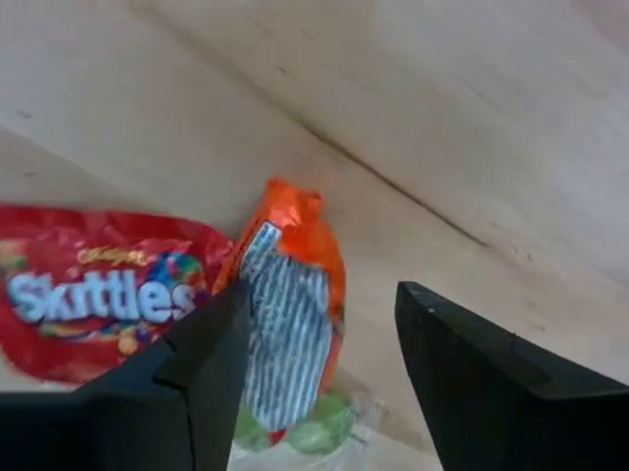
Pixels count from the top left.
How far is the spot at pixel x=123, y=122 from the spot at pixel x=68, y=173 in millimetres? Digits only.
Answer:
21
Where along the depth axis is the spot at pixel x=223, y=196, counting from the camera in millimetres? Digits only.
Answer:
106
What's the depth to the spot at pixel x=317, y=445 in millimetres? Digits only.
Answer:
152
